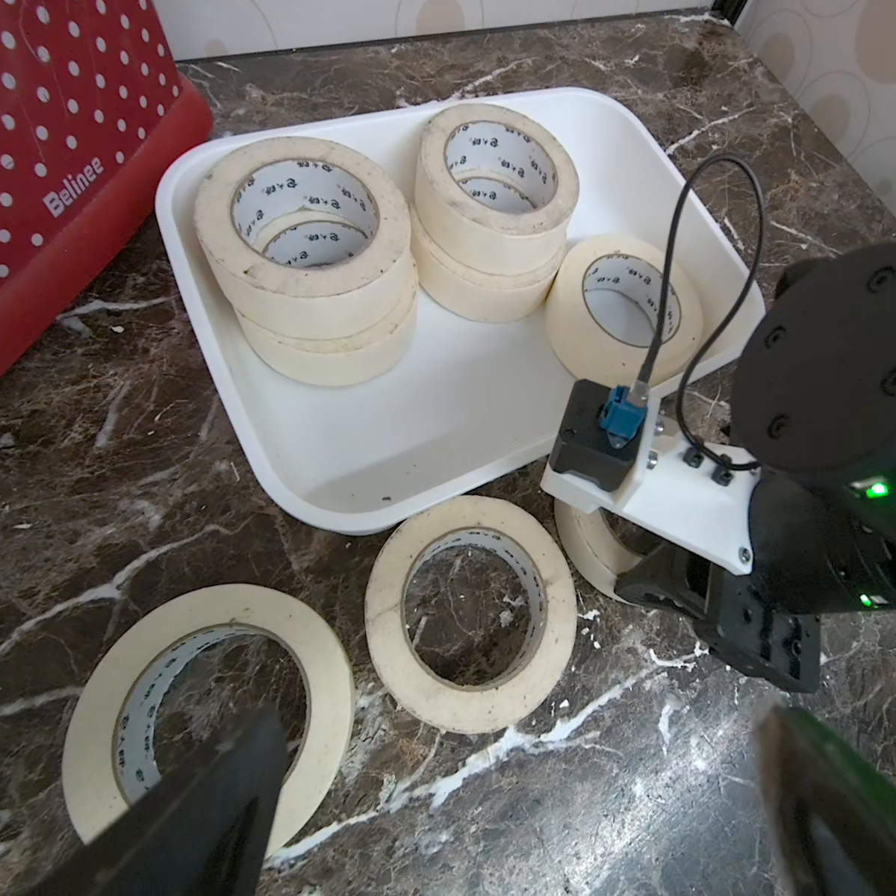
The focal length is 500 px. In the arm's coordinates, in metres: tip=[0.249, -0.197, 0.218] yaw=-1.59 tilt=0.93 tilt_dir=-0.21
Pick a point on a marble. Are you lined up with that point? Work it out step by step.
Marble: pixel (6, 530)
Going straight down, the gripper lands at: (436, 709)
Error right in the image ≈ -0.228 m
Error up in the image ≈ 0.082 m
Image right, in the arm's axes = (cos(yaw), sin(yaw)) = (cos(-1.59), sin(-1.59)) = (-0.019, -1.000)
Image up, in the arm's axes = (-sin(yaw), cos(yaw)) = (1.000, -0.019)
Move = error right * image right + error up * image up = -0.228 * (-0.019, -1.000) + 0.082 * (1.000, -0.019) = (0.086, 0.226) m
Target = tip + move = (0.249, -0.197) + (0.086, 0.226) = (0.335, 0.029) m
Length of the move = sqrt(0.086^2 + 0.226^2) = 0.242 m
Lined up (within 0.02 m)? 0.242 >= 0.02, so no
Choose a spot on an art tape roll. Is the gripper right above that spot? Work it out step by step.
Art tape roll: pixel (489, 524)
Going straight down, the gripper lands at: (436, 709)
Error right in the image ≈ 0.024 m
Error up in the image ≈ 0.090 m
Image right, in the arm's axes = (cos(yaw), sin(yaw)) = (cos(-1.59), sin(-1.59)) = (-0.019, -1.000)
Image up, in the arm's axes = (-sin(yaw), cos(yaw)) = (1.000, -0.019)
Move = error right * image right + error up * image up = 0.024 * (-0.019, -1.000) + 0.090 * (1.000, -0.019) = (0.090, -0.026) m
Target = tip + move = (0.249, -0.197) + (0.090, -0.026) = (0.339, -0.223) m
Length of the move = sqrt(0.090^2 + (-0.026)^2) = 0.094 m
Lined up (within 0.02 m)? 0.094 >= 0.02, so no
